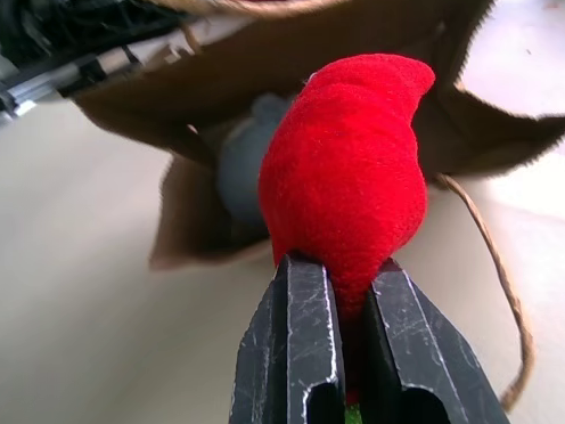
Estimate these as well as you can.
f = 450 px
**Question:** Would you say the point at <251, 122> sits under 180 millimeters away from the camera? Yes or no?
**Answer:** No.

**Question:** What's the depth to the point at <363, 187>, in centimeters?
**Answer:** Around 8.4 centimeters.

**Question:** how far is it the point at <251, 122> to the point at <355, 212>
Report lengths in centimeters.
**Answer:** I get 18.6 centimeters.

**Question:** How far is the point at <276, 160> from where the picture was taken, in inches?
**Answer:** I'd estimate 3.9 inches.

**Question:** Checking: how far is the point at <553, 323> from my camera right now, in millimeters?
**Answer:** Close to 201 millimeters.

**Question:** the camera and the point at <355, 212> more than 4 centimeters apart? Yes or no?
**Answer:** Yes.

